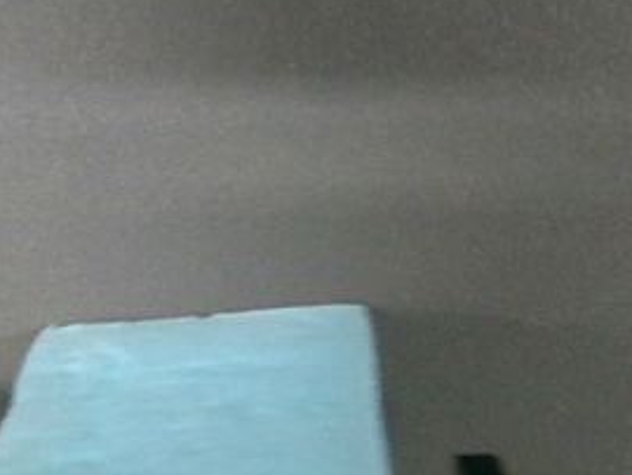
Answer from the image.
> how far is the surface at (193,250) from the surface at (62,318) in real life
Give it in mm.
27mm
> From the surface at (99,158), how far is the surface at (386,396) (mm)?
66mm
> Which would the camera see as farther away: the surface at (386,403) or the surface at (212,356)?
the surface at (386,403)
